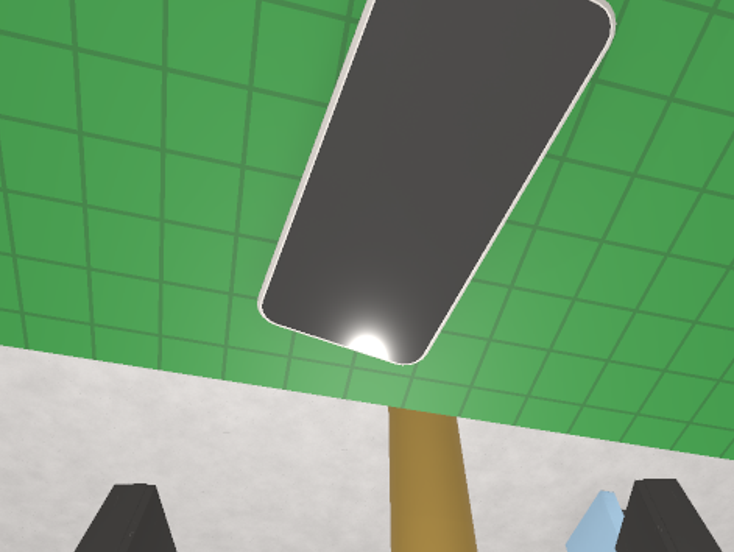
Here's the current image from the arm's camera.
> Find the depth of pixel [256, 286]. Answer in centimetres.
22
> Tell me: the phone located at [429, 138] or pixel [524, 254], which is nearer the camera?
phone located at [429, 138]
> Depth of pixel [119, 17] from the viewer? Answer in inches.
7
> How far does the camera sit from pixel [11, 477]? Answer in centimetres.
133
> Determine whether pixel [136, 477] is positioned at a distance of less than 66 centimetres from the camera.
no
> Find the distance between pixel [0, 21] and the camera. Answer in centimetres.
17
